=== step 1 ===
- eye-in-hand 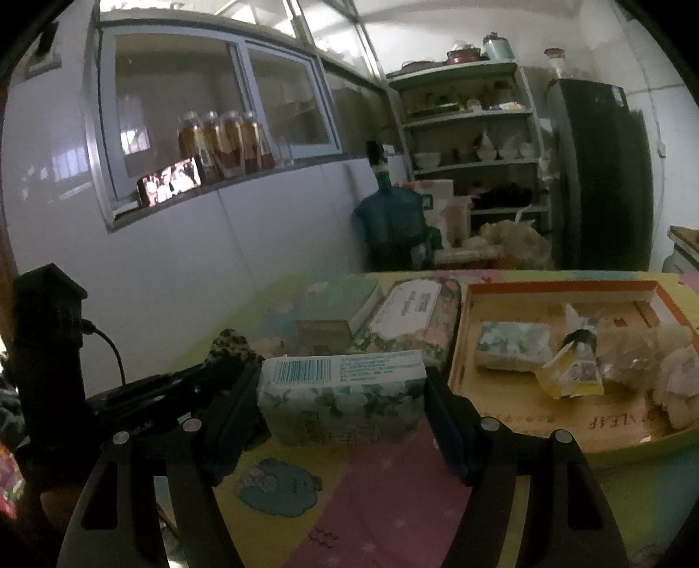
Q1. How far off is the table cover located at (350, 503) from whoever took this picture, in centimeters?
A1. 15 cm

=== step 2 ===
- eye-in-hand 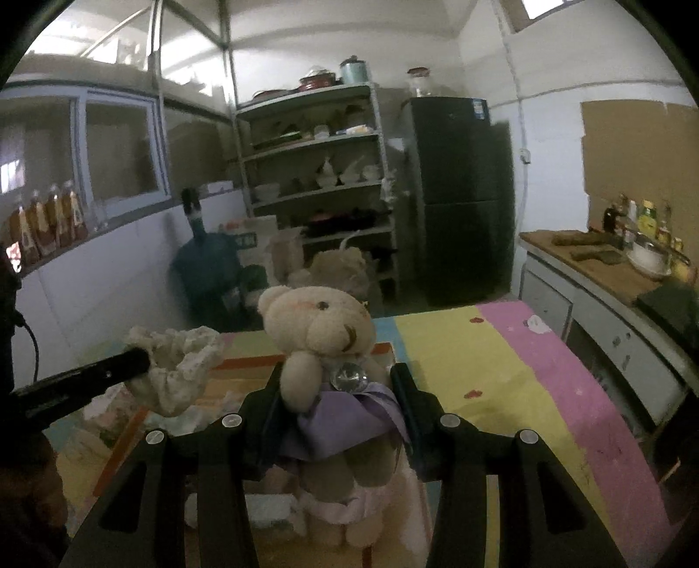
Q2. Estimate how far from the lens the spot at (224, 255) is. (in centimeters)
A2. 95 cm

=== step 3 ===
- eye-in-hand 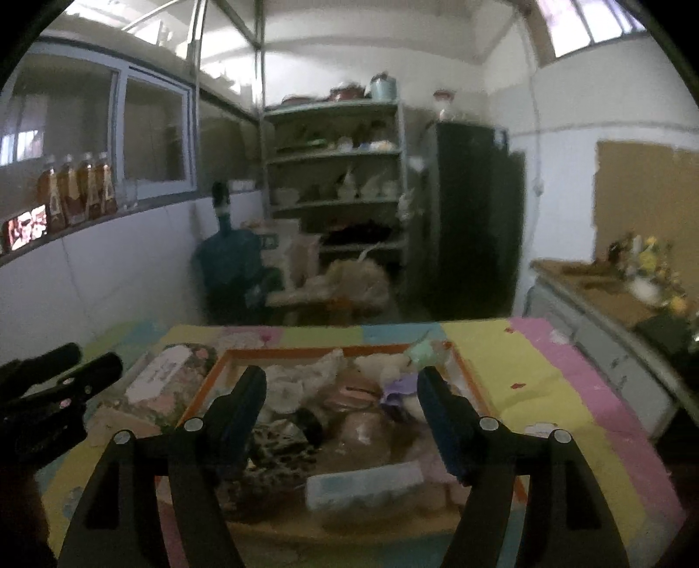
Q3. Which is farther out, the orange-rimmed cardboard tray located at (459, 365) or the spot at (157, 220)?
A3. the spot at (157, 220)

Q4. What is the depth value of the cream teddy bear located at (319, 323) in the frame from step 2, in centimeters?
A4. 11 cm

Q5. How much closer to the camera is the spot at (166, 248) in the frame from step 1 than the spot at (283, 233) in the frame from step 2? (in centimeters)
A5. 96 cm

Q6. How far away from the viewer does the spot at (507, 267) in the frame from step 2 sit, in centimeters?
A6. 179 cm

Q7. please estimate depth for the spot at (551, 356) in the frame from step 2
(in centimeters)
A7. 25 cm

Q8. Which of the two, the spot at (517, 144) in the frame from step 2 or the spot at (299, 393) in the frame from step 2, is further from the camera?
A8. the spot at (517, 144) in the frame from step 2

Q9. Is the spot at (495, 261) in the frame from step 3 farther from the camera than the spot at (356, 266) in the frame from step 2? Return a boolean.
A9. true

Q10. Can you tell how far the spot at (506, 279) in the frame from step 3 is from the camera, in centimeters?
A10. 180 cm

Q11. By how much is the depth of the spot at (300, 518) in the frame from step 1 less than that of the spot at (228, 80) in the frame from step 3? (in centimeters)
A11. 112 cm

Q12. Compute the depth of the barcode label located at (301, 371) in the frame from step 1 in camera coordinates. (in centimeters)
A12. 11 cm

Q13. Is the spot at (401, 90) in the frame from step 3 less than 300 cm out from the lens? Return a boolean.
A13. true

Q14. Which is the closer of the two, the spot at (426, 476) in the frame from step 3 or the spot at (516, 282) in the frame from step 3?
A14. the spot at (426, 476) in the frame from step 3

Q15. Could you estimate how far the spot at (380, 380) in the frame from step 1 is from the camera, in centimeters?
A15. 10 cm

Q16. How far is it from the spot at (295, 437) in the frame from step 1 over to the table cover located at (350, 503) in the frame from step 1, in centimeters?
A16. 9 cm

